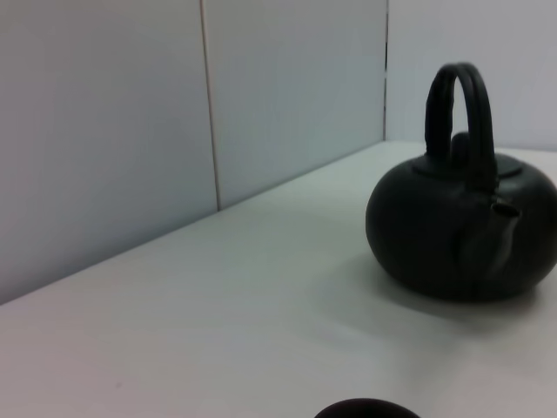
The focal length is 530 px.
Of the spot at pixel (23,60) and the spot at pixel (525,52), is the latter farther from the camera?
yes
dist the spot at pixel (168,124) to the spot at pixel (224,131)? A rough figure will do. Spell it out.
eight centimetres
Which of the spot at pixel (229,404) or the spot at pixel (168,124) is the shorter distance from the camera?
the spot at pixel (229,404)
